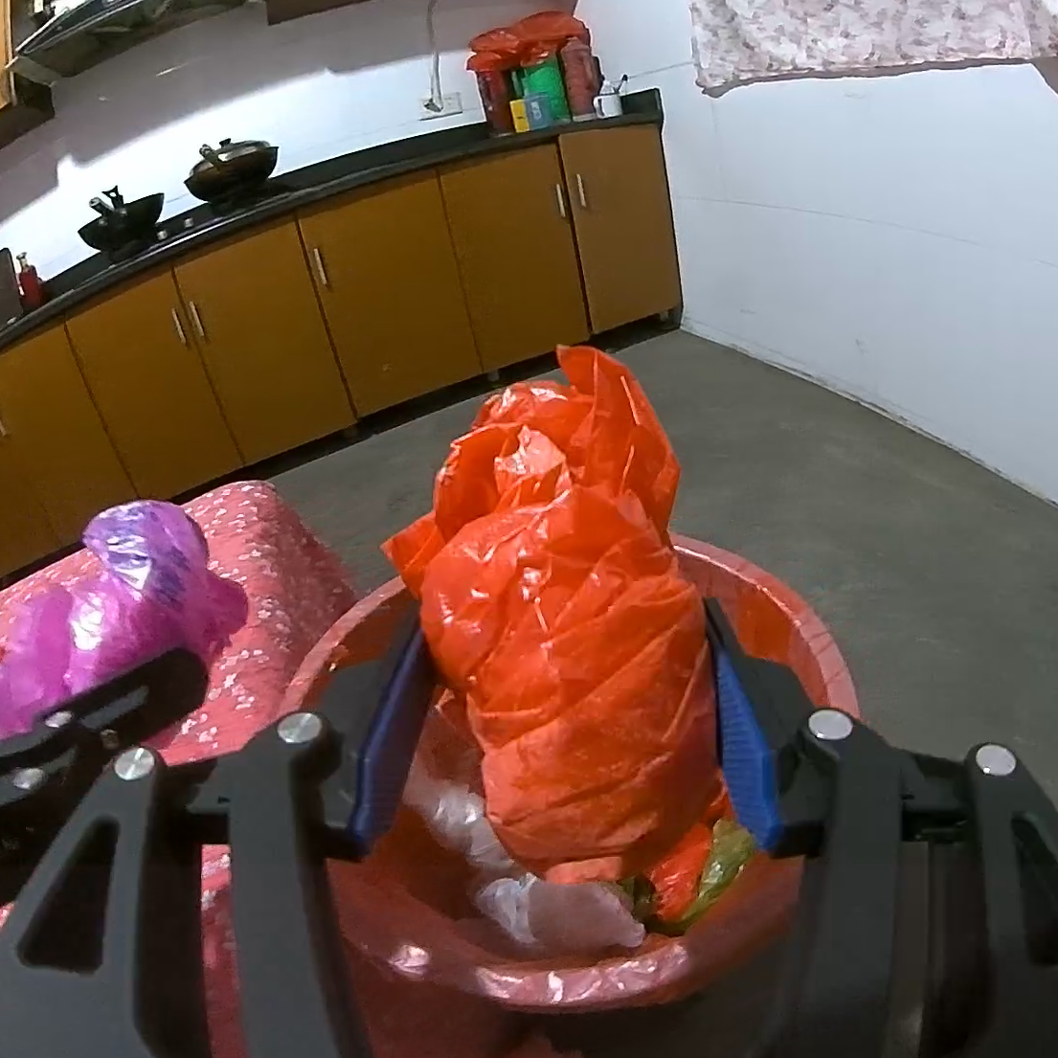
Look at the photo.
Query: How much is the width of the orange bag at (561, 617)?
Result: 4.6 centimeters
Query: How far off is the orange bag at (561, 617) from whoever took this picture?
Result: 9.1 centimeters
